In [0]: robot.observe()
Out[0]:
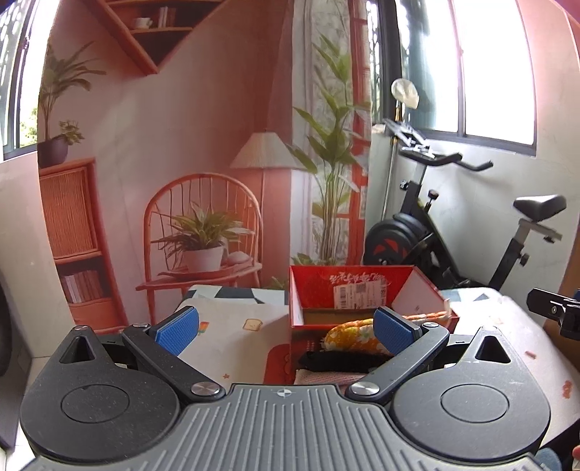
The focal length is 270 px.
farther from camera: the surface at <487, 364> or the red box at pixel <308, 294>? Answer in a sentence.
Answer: That would be the red box at pixel <308, 294>.
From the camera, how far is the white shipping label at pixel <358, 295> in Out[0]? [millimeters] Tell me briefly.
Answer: Estimated at 634 mm.
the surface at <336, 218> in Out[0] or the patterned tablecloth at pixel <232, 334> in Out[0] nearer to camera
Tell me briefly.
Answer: the patterned tablecloth at pixel <232, 334> in Out[0]
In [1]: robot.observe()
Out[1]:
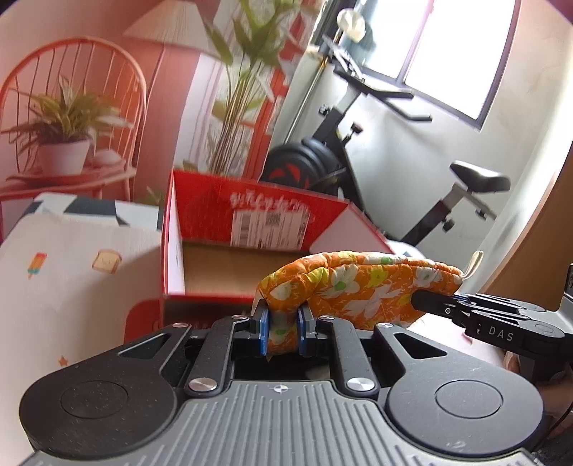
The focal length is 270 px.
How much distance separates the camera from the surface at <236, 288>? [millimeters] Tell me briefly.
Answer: 380 mm.
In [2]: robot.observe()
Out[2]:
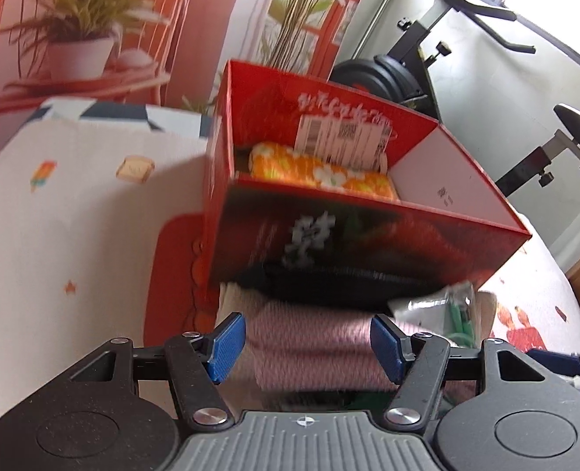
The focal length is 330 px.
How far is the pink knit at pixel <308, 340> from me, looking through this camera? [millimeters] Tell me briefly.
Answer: Somewhere near 189 mm.
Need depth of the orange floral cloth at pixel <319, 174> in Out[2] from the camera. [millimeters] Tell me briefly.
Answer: Roughly 401 mm from the viewpoint.
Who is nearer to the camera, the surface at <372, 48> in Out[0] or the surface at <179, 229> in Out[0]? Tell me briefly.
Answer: Should be the surface at <179, 229> in Out[0].
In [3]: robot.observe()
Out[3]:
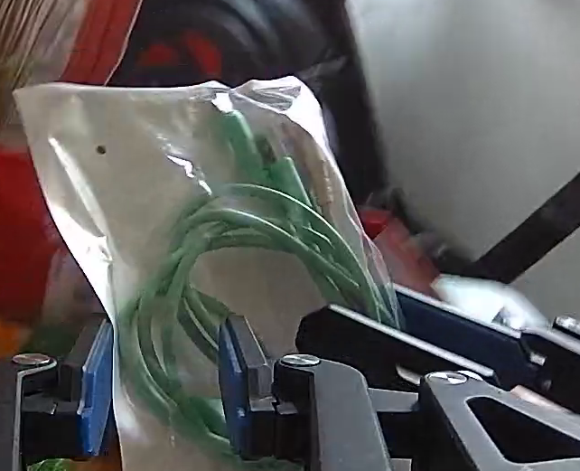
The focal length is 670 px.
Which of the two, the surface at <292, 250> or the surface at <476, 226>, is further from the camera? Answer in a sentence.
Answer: The surface at <476, 226>, it's more distant.
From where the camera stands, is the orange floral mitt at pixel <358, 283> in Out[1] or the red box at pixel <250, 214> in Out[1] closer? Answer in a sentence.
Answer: It looks like the orange floral mitt is nearer.
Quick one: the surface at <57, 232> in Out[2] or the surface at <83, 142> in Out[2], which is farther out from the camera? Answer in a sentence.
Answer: The surface at <83, 142> in Out[2] is the more distant one.
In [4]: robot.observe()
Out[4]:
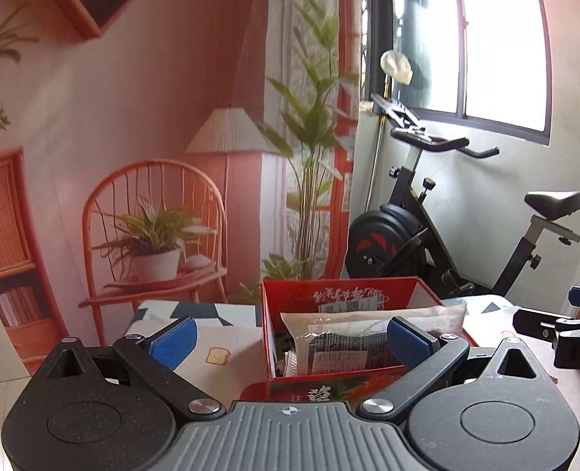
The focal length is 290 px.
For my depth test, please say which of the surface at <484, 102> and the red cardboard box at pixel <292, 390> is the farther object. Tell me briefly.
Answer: Probably the surface at <484, 102>.
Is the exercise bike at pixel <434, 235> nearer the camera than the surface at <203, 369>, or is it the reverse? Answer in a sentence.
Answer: The surface at <203, 369> is closer.
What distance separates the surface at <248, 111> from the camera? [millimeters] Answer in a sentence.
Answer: Its depth is about 772 mm.
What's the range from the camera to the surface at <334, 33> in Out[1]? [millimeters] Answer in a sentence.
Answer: It's roughly 1224 mm from the lens.
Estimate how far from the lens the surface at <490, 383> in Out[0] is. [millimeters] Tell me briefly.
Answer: 51 mm or so.
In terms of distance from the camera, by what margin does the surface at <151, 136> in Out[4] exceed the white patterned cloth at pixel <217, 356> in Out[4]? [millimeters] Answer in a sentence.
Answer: The surface at <151, 136> in Out[4] is farther by 146 mm.
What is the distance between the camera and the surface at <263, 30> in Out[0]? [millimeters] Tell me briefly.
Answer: Estimated at 721 mm.
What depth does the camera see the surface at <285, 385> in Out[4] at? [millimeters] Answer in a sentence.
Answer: I'd say 309 mm.
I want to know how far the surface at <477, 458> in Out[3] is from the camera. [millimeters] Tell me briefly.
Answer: Approximately 79 mm.
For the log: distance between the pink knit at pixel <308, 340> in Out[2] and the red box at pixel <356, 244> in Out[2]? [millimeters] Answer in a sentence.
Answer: I'd say 80 mm.
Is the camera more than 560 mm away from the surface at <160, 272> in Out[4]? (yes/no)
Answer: yes
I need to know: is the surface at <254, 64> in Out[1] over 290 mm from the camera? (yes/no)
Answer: yes
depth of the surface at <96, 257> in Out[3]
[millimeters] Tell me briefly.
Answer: Estimated at 161 mm.
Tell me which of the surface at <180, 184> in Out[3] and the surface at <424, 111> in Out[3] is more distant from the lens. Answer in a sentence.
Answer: The surface at <424, 111> in Out[3] is more distant.
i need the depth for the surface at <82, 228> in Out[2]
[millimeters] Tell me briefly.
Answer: Roughly 269 mm from the viewpoint.
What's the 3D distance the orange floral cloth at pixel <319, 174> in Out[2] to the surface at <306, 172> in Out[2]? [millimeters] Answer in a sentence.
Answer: They're about 21 mm apart.
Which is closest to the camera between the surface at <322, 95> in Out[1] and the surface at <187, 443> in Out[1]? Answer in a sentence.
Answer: The surface at <187, 443> in Out[1] sits closer.
